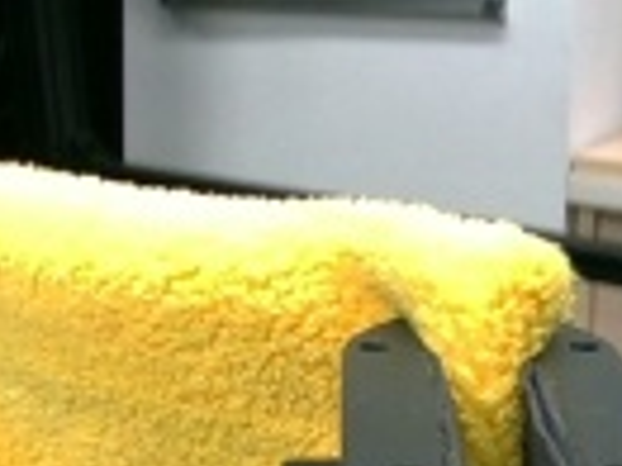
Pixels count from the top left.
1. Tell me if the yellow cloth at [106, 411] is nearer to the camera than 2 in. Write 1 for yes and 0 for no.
0
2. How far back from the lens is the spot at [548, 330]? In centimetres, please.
9.5
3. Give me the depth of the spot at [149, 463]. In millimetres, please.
140
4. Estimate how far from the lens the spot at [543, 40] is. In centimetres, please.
137.3
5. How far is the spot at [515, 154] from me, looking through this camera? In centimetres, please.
143.1
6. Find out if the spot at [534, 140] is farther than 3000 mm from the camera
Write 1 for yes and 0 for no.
0
